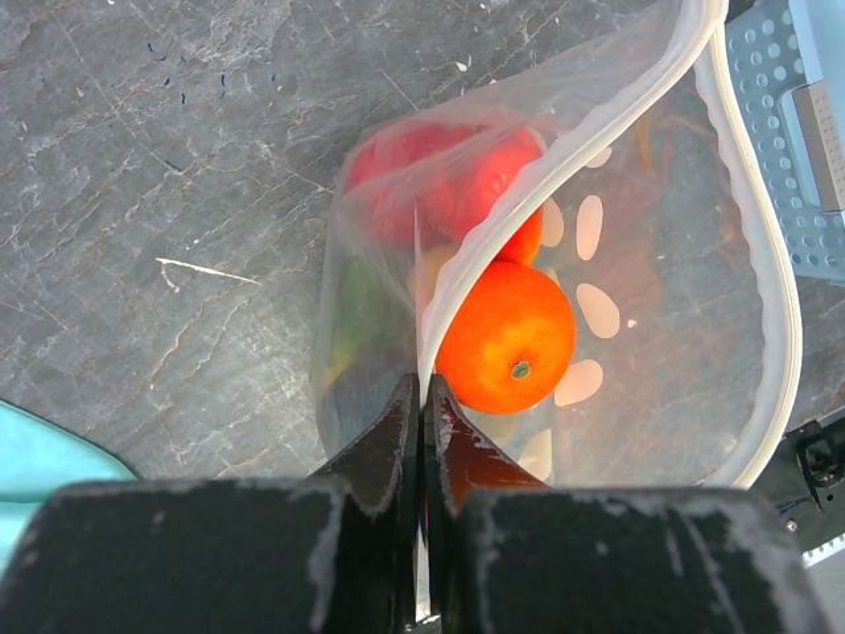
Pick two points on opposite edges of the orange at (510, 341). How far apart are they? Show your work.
Real size ~ 7.4 cm
Edges: (474, 408), (547, 276)
Size in pixels = sqrt((547 - 474)**2 + (408 - 276)**2) = 151 px
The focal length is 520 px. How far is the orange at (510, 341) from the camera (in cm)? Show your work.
Depth = focal length * real size / size in pixels = 520 * 7.4 / 151 = 25.5 cm
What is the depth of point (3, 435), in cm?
33.4
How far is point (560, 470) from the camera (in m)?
0.400
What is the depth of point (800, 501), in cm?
42.6
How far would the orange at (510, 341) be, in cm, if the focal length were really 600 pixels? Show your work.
Depth = focal length * real size / size in pixels = 600 * 7.4 / 151 = 29.4 cm
